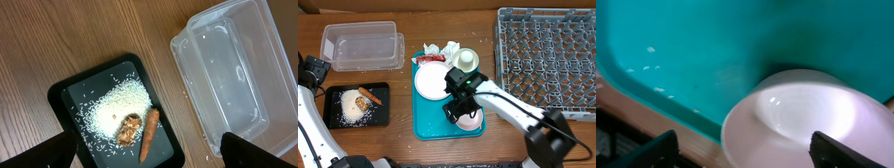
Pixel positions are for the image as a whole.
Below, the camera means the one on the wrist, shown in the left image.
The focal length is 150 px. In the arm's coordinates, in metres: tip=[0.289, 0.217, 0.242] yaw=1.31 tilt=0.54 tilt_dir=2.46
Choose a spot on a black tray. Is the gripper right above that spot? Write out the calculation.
Black tray: pixel (90, 72)
Going straight down, the gripper lands at: (121, 103)
Error right in the picture ≈ -0.065 m
Error up in the picture ≈ 0.064 m
Picture right, in the arm's axes = (cos(yaw), sin(yaw)) = (cos(1.31), sin(1.31)) = (0.258, 0.966)
Picture up, in the arm's axes = (-sin(yaw), cos(yaw)) = (-0.966, 0.258)
Move = error right × picture right + error up × picture up = -0.065 × (0.258, 0.966) + 0.064 × (-0.966, 0.258) = (-0.079, -0.046) m
Target = tip + move = (0.289, 0.217) + (-0.079, -0.046) = (0.210, 0.171) m
Length of the move = √((-0.079)² + (-0.046)²) = 0.091 m
Lined up (within 0.02 m)? 0.091 ≥ 0.02, so no
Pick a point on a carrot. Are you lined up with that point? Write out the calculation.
Carrot: pixel (149, 133)
Going straight down, the gripper lands at: (121, 103)
Error right in the picture ≈ 0.058 m
Error up in the picture ≈ -0.063 m
Picture right, in the arm's axes = (cos(yaw), sin(yaw)) = (cos(1.31), sin(1.31)) = (0.258, 0.966)
Picture up, in the arm's axes = (-sin(yaw), cos(yaw)) = (-0.966, 0.258)
Move = error right × picture right + error up × picture up = 0.058 × (0.258, 0.966) + (-0.063) × (-0.966, 0.258) = (0.076, 0.040) m
Target = tip + move = (0.289, 0.217) + (0.076, 0.040) = (0.365, 0.257) m
Length of the move = √(0.076² + 0.040²) = 0.086 m
Lined up (within 0.02 m)? 0.086 ≥ 0.02, so no
